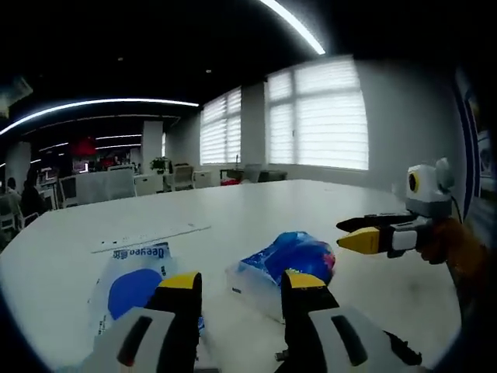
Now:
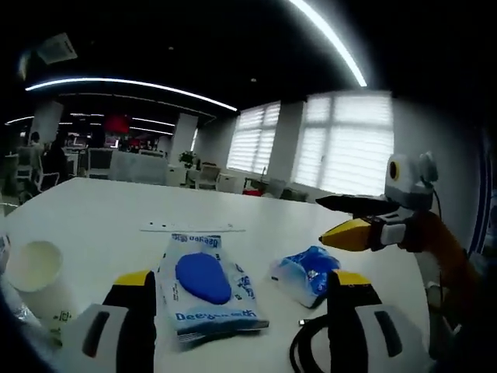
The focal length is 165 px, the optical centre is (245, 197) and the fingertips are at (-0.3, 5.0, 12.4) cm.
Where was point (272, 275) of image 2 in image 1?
[232, 286]
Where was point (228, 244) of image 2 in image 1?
[183, 249]
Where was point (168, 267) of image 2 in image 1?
[100, 295]
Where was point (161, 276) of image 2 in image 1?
[89, 308]
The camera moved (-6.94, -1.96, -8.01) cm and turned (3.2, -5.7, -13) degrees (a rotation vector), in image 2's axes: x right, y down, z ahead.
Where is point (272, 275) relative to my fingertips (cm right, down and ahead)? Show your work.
In image 1: (232, 286)
Lens distortion: too large to triangulate
Depth ~ 25.5 cm
Right of the camera ~ 4.6 cm
Down from the camera ~ 13.2 cm
From the fingertips = (right, down, depth) - fingertips = (4.6, 13.2, 25.5) - (-0.3, 5.0, 12.4) = (4.9, 8.2, 13.1) cm
Is that point where the fingertips would close? no
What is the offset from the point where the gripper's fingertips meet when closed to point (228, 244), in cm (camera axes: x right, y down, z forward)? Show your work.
In image 1: (183, 249)
Lens distortion: too large to triangulate
Depth ~ 37.0 cm
Right of the camera ~ -3.8 cm
Down from the camera ~ 10.9 cm
From the fingertips = (right, down, depth) - fingertips = (-3.8, 10.9, 37.0) - (-0.3, 5.0, 12.4) = (-3.5, 5.9, 24.6) cm
Is that point where the fingertips would close? no
